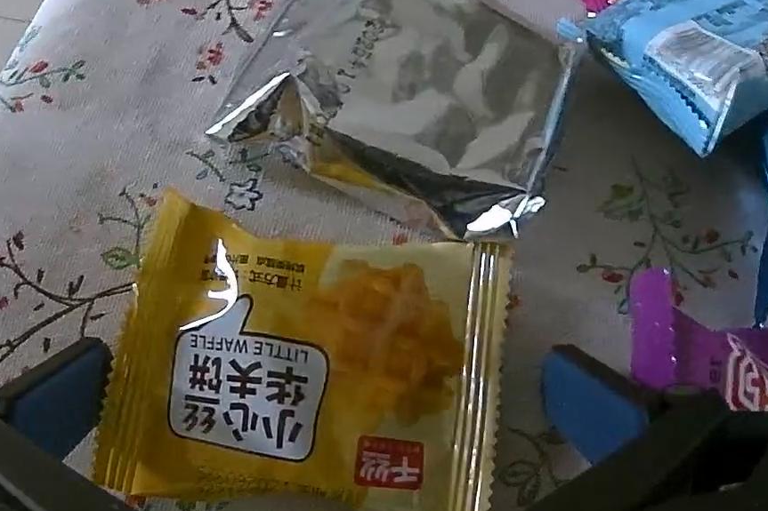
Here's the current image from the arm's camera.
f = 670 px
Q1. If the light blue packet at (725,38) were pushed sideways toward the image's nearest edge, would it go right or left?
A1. right

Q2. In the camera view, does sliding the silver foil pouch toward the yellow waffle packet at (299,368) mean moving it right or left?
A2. left

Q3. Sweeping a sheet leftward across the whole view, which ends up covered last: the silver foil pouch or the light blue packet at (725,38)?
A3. the silver foil pouch

